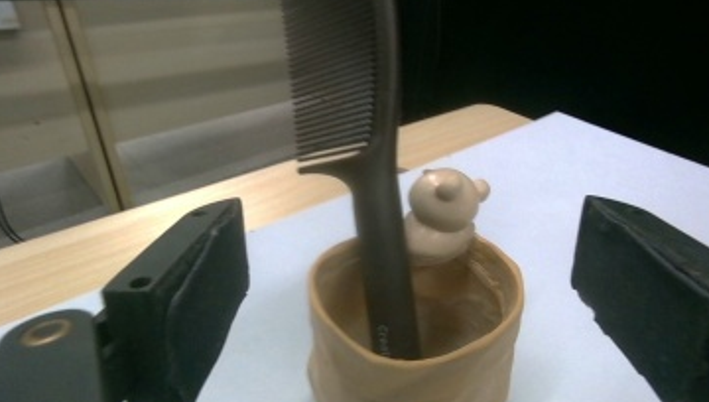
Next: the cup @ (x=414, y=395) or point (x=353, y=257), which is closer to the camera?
the cup @ (x=414, y=395)
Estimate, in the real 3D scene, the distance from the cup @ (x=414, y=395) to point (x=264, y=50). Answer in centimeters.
about 140.8 cm
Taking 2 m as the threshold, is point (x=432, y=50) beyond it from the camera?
no
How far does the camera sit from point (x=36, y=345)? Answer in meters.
about 0.061 m
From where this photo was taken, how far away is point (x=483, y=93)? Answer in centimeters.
about 114.9 cm
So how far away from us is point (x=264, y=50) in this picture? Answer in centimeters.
about 138.6 cm
